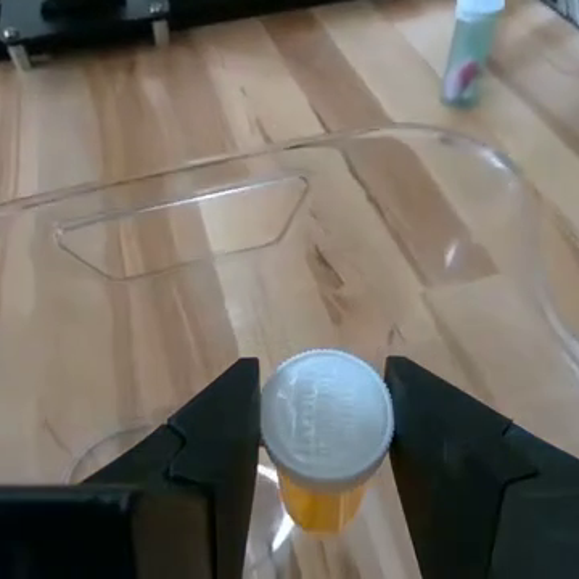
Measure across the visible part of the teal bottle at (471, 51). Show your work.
Real size ≈ 2.5 cm
Opposite edges: (450, 48), (489, 55)
Size in pixels = √((489 − 450)² + (55 − 48)²) = 40 px
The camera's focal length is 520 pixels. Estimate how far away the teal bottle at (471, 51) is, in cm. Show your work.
Distance = focal length × real size ÷ size in pixels = 520 × 2.5 ÷ 40 = 32.5 cm
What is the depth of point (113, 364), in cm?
22.6
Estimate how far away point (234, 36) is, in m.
0.400
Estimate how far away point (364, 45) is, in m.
0.387
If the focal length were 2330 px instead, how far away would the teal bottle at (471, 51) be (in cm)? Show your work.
Distance = focal length × real size ÷ size in pixels = 2330 × 2.5 ÷ 40 = 145.6 cm
